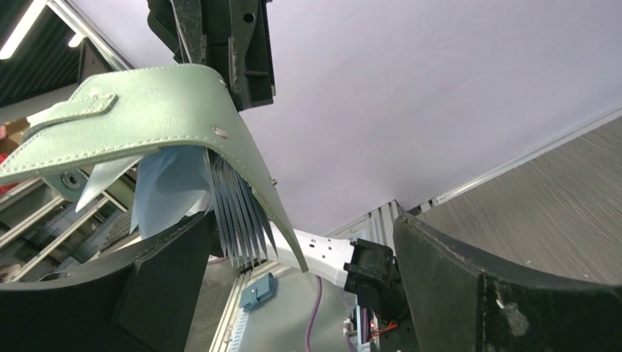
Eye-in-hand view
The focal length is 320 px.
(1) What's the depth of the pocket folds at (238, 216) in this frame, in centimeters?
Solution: 14.2
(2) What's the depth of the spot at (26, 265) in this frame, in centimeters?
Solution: 301.4
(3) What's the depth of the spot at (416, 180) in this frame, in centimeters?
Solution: 78.1
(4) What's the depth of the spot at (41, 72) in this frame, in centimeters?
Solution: 358.1
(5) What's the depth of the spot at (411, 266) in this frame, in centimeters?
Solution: 12.4
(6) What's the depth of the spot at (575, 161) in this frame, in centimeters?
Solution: 55.1
